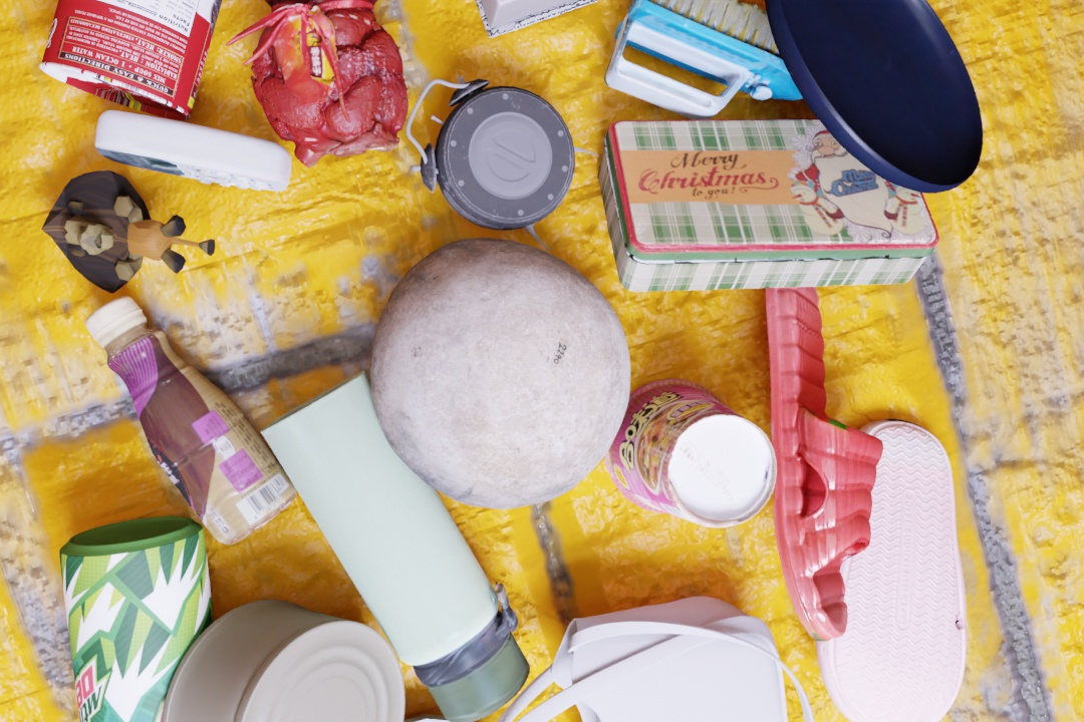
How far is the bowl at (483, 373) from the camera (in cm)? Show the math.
Opposite edges: (499, 239), (499, 509)
True span across the line of sight: about 16.8 cm
Apparent span = 509 - 239 = 270 px
Focal length: about 920 px
Distance from the camera = focal length * true span / apparent span = 920 * 16.8 / 270 = 57.2 cm
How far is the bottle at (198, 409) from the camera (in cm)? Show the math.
Opposite edges: (106, 304), (264, 525)
True span across the line of sight: about 17.1 cm
Apparent span = sqrt((264 - 106)^2 + (525 - 304)^2) = 272 px
Distance from the camera = focal length * true span / apparent span = 920 * 17.1 / 272 = 57.8 cm
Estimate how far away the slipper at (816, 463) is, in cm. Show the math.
Opposite edges: (812, 287), (825, 640)
True span across the line of sight: about 23.1 cm
Apparent span = sqrt((825 - 812)^2 + (640 - 287)^2) = 353 px
Distance from the camera = focal length * true span / apparent span = 920 * 23.1 / 353 = 60.2 cm
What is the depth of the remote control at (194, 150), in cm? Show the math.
Opposite edges: (95, 131), (290, 173)
True span across the line of sight: about 12.5 cm
Apparent span = sqrt((290 - 95)^2 + (173 - 131)^2) = 199 px
Distance from the camera = focal length * true span / apparent span = 920 * 12.5 / 199 = 57.8 cm
